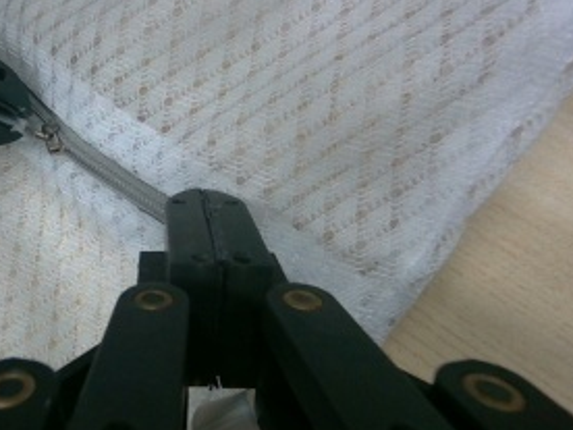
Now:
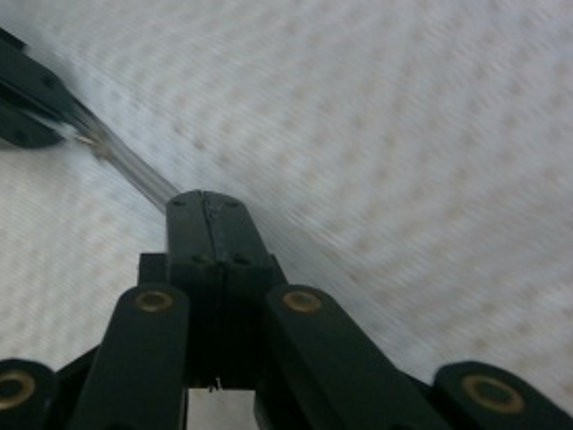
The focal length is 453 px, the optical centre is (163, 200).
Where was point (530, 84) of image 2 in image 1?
out of view
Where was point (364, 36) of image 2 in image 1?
out of view
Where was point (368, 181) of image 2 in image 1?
[134, 11]
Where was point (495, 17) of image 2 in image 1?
out of view
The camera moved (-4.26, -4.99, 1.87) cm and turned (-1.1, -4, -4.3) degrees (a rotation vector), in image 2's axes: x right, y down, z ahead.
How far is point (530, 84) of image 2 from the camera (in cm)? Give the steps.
Match in image 1: out of view, so can't triangulate
Depth ≈ 9.4 cm
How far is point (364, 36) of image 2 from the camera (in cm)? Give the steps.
Match in image 1: out of view, so can't triangulate
Depth ≈ 10.9 cm
